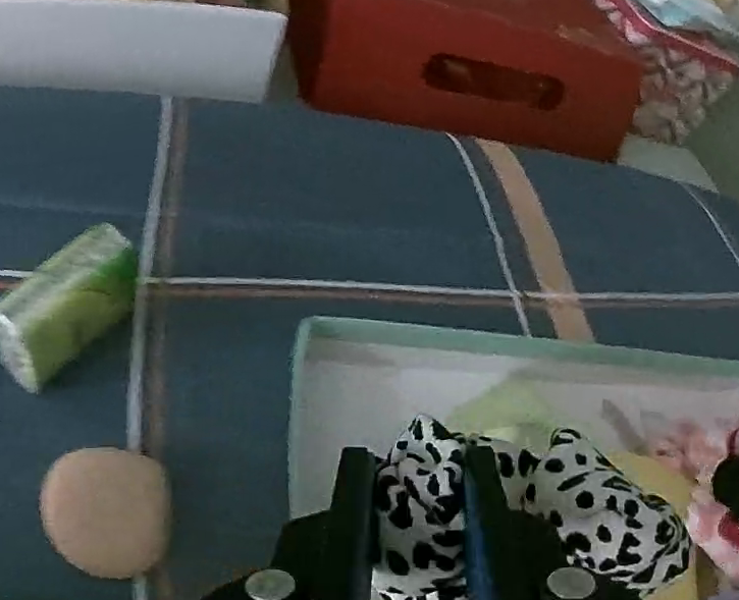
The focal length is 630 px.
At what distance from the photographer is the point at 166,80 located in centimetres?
41.0

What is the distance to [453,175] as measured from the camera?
41.3 centimetres

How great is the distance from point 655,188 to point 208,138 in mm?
365

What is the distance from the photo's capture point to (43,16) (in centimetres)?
34.8

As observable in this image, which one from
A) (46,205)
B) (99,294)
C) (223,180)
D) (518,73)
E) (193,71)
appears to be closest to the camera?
(99,294)

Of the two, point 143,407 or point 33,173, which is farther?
point 33,173

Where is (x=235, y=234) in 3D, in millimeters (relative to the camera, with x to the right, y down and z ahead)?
(-70, -34, 323)

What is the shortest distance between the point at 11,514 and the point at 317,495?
0.12 metres

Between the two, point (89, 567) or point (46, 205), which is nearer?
point (89, 567)

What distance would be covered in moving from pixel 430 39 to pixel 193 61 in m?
0.20

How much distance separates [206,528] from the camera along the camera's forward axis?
228 millimetres

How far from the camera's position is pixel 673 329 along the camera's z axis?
0.38m

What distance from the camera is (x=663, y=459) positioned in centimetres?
27.4

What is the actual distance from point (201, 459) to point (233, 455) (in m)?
0.01

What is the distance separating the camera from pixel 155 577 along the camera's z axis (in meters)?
0.21

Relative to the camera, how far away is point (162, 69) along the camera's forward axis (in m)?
0.40

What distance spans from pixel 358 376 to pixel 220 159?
15.9 cm

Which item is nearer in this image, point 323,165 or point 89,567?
point 89,567

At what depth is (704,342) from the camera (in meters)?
0.38

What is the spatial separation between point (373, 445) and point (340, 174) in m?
0.18

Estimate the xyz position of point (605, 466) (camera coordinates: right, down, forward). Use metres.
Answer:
(0.054, 0.038, 0.134)

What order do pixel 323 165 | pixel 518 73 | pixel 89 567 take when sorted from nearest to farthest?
pixel 89 567 → pixel 323 165 → pixel 518 73

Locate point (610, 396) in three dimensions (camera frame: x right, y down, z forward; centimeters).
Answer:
(13.2, 5.3, 32.4)
